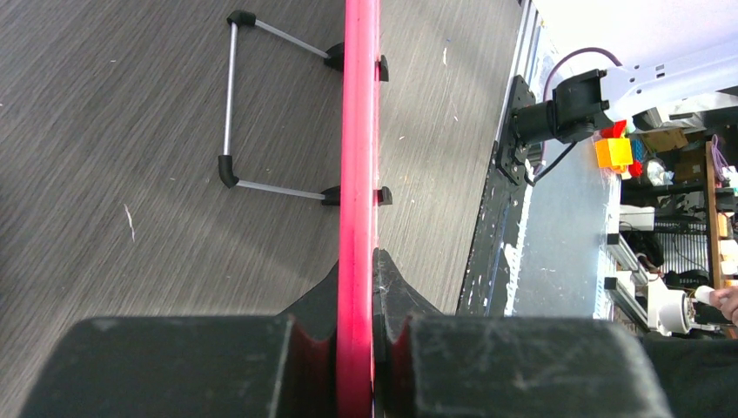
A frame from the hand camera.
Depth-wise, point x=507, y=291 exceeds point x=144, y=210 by 0.309 m.
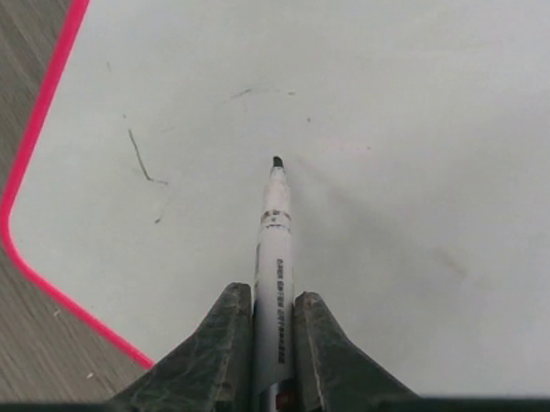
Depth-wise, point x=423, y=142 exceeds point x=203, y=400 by 0.090 m.
